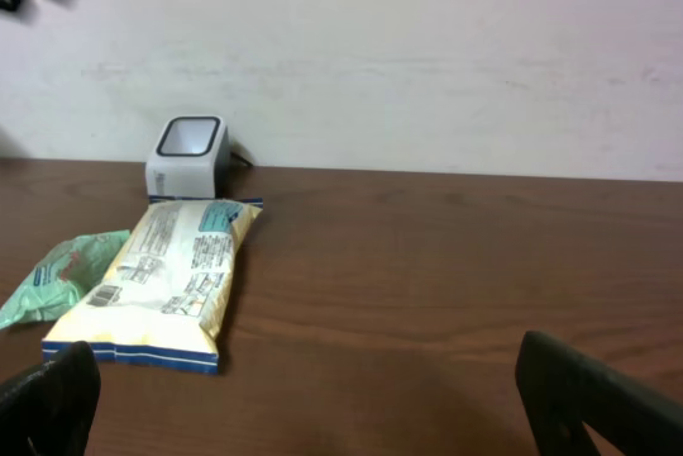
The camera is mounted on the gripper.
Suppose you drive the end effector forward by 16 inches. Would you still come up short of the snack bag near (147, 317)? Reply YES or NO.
NO
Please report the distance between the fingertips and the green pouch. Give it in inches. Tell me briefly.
About 12.7 inches from the green pouch.
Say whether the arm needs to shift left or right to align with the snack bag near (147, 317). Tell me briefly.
Confirmed: left.
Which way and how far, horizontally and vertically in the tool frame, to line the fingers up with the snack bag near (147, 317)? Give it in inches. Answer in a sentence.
Go 4.4 inches left and 4.4 inches down.
